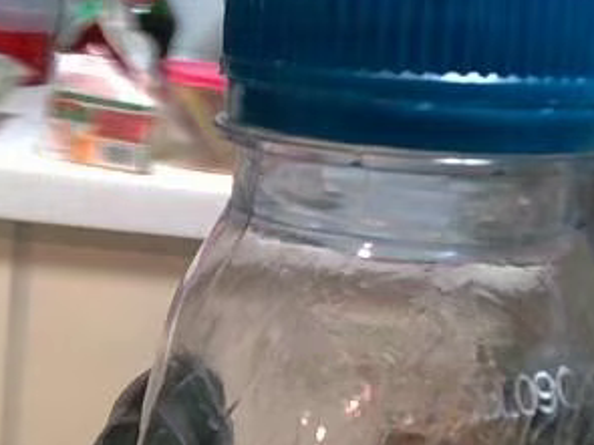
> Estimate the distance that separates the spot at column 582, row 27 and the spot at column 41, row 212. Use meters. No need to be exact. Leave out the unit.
0.49
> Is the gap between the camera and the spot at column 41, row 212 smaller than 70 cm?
Yes.
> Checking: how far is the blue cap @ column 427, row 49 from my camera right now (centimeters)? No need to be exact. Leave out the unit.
6
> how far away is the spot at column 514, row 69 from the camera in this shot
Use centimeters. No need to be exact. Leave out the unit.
6
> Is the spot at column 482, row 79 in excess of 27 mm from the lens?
Yes.
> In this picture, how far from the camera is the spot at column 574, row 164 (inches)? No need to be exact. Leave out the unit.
3
